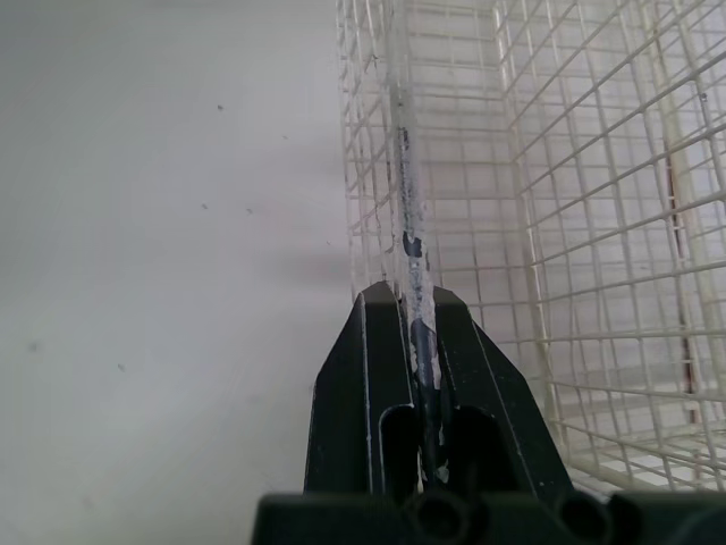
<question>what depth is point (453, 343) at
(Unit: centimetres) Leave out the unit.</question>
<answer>7.0</answer>
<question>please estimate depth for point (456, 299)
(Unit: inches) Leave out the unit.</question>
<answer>3.1</answer>
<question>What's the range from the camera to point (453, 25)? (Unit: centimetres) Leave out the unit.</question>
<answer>17.9</answer>
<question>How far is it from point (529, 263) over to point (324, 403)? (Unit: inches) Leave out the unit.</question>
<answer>5.1</answer>
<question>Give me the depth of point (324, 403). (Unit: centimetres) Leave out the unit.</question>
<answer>6.3</answer>
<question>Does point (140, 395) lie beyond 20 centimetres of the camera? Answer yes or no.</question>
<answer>no</answer>
